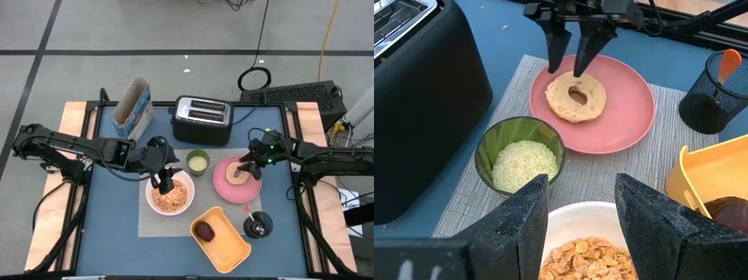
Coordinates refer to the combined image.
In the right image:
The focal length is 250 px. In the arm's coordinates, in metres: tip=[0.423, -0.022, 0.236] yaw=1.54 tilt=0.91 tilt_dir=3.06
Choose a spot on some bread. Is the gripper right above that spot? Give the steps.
Bread: at (577, 98)
Where the gripper would land: (560, 255)
Offset right in the picture ≈ 0.027 m
Offset up in the picture ≈ 0.243 m
Picture right, in the arm's axes = (cos(yaw), sin(yaw)) = (cos(1.54), sin(1.54)) = (0.031, 1.000)
Picture up, in the arm's axes = (-sin(yaw), cos(yaw)) = (-1.000, 0.031)
Move = offset right · picture right + offset up · picture up = 0.027 · (0.031, 1.000) + 0.243 · (-1.000, 0.031) = (-0.242, 0.035) m
Goal = tip + move = (0.423, -0.022) + (-0.242, 0.035) = (0.181, 0.013) m
Distance to move = √((-0.242)² + 0.035²) = 0.245 m
Lined up (within 0.02 m)? 0.245 ≥ 0.02, so no
